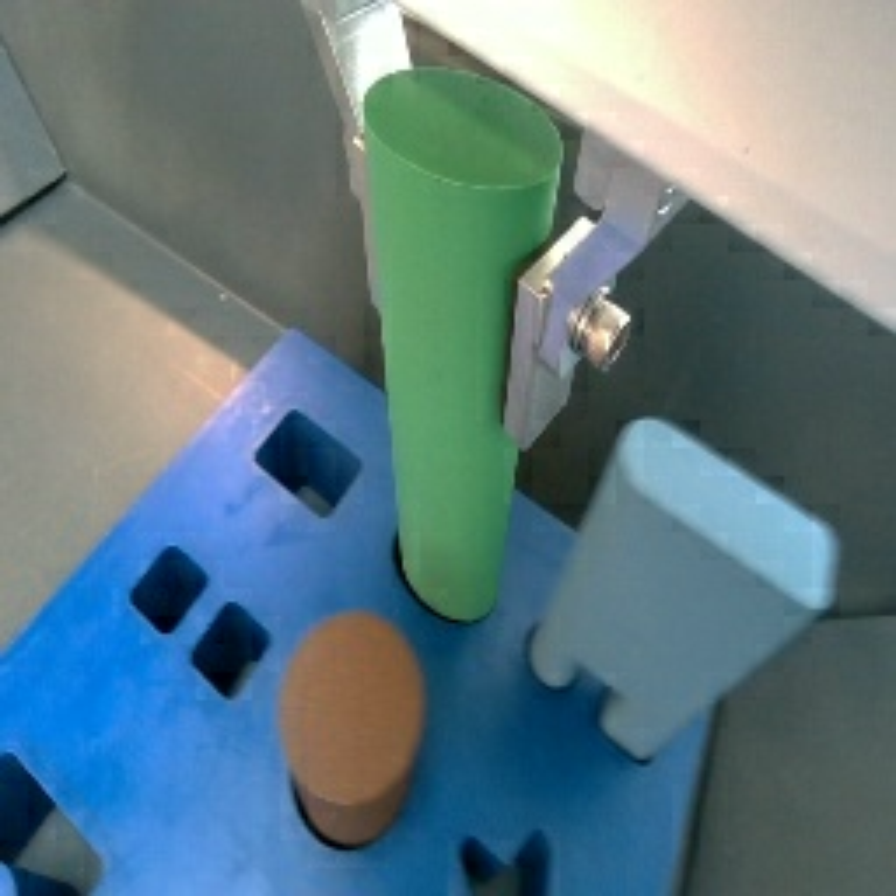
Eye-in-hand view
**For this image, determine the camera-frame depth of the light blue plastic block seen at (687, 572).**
~138 mm

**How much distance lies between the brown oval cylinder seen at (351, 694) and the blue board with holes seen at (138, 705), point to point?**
~93 mm

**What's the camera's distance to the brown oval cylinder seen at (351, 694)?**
~153 mm

